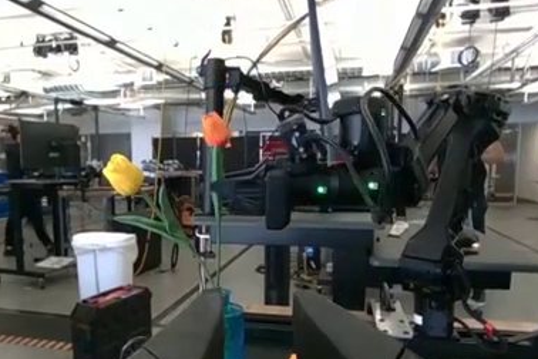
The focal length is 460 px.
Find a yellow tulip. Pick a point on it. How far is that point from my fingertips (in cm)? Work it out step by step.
Where the fingertips would meet: at (260, 308), depth: about 11.0 cm
Yellow tulip: at (123, 174), depth: about 50.4 cm
Ahead = object depth - fingertip depth = 50.4 - 11.0 = 39.4 cm
Right of the fingertips: about -11.3 cm
Down from the fingertips: about -7.7 cm
Total distance = sqrt(ahead^2 + right^2 + down^2) = sqrt(39.4^2 + (-11.3)^2 + (-7.7)^2) = 41.7 cm
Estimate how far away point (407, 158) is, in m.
0.561
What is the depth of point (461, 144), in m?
0.664
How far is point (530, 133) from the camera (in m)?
5.570
